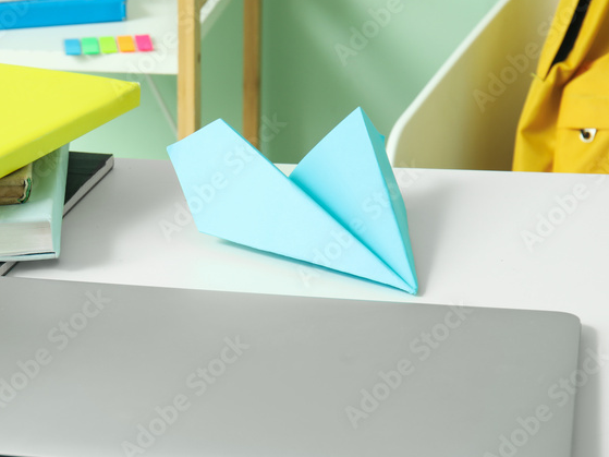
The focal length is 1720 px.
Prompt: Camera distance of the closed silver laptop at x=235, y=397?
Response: about 73.8 centimetres

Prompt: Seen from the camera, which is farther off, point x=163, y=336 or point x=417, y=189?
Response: point x=417, y=189

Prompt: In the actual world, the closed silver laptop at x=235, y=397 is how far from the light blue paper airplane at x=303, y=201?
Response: about 18.0 centimetres

